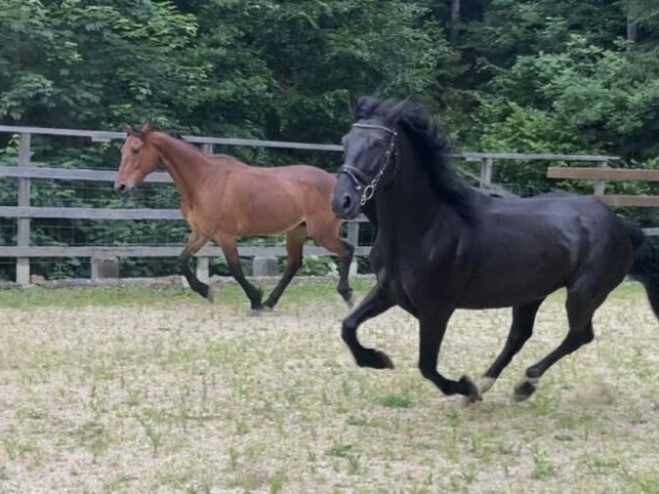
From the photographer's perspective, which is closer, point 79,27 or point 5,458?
point 5,458

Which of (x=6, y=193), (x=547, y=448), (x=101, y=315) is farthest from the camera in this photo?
(x=6, y=193)

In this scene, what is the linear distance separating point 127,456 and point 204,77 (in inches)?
498

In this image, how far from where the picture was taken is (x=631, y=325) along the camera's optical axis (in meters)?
10.5

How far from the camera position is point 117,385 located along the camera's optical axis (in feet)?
23.5

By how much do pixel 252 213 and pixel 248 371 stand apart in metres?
4.11

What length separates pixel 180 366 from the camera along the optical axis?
788 cm

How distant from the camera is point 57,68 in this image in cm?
1594

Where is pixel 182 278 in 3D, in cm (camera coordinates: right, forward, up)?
(-162, 1317, -34)

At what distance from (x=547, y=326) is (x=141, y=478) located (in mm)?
6013

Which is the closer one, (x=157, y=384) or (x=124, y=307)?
(x=157, y=384)

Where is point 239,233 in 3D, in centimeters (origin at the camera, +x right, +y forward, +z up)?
(-89, 1175, 14)

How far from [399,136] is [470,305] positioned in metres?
1.04

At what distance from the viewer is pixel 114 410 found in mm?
6433

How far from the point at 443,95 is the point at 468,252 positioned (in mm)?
17286

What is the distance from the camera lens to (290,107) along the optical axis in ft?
63.9

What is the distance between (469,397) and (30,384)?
2.64m

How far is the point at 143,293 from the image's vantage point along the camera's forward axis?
12413 millimetres

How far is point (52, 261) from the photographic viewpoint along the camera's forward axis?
13.7 meters

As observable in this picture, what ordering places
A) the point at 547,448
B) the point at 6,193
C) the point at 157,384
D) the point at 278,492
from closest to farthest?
the point at 278,492
the point at 547,448
the point at 157,384
the point at 6,193

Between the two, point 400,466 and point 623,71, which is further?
point 623,71

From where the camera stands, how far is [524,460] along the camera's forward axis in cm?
549

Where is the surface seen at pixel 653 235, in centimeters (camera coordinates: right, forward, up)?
(441, 1627, 16)
